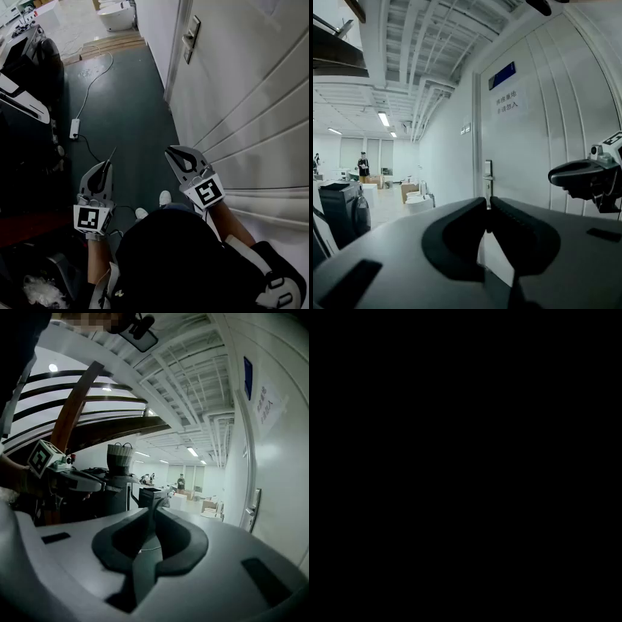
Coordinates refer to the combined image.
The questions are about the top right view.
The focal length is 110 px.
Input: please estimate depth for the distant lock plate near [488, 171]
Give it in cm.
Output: 83.0
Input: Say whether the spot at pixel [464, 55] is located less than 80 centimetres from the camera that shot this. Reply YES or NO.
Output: NO
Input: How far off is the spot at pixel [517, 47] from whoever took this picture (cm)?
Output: 53.6
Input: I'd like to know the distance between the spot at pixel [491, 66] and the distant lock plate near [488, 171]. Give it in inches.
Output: 36.3
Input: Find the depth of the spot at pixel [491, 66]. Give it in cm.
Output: 80.1
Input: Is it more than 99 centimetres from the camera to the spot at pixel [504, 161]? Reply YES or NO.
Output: NO
